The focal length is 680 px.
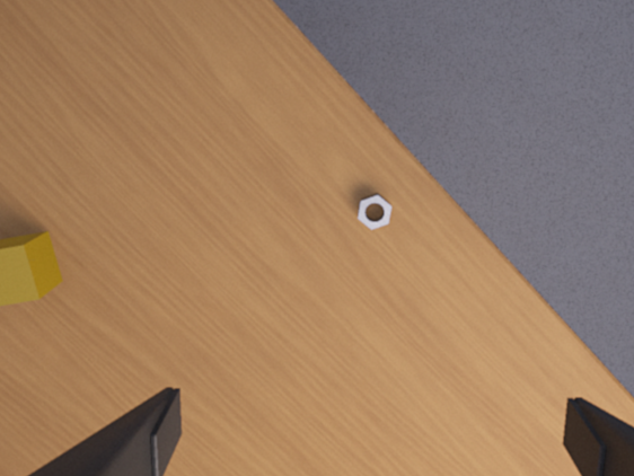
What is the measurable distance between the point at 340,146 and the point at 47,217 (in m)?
0.20

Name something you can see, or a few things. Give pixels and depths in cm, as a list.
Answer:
- cube (16, 270): 41.5 cm
- nut (373, 221): 42.5 cm

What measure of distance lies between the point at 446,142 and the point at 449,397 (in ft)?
2.47

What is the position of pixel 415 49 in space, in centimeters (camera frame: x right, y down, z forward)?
(16.4, -31.4, 111.6)

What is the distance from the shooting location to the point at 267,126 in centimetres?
42.1

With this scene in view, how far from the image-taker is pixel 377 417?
18.47 inches

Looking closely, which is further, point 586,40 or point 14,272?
point 586,40

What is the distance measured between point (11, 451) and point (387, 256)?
30.5 centimetres

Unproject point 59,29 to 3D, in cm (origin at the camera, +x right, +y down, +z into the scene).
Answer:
(-15.7, -12.7, 41.1)

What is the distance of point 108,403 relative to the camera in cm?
47.6

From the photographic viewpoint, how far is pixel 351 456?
0.48 meters

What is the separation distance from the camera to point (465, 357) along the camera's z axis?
0.45 meters

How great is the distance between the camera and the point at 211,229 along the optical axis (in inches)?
17.31

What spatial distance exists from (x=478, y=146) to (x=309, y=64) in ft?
2.61

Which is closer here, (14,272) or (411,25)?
(14,272)

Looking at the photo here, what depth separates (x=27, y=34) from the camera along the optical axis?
16.26 inches

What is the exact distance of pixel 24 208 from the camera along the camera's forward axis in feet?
1.45
